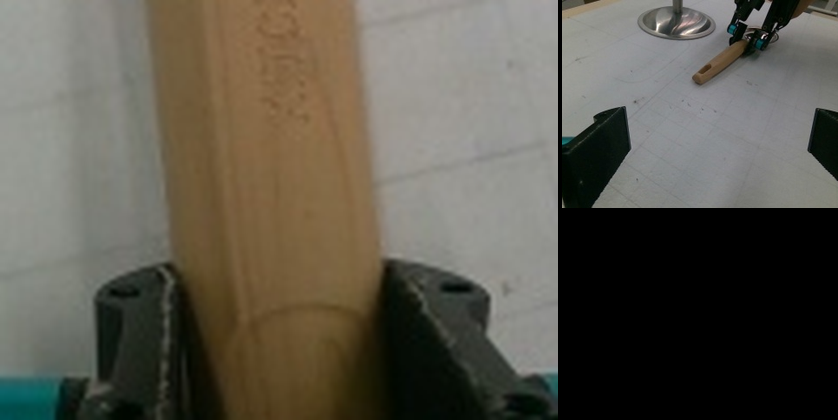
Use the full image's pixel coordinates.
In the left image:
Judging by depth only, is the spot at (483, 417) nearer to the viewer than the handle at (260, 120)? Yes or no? yes
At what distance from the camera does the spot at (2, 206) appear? Its depth is about 10.6 centimetres.
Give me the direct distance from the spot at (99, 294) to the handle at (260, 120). Just about 2.5 centimetres.
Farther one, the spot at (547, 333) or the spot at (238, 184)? The spot at (547, 333) is deeper.
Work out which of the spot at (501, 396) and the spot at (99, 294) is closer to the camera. The closer one is the spot at (501, 396).
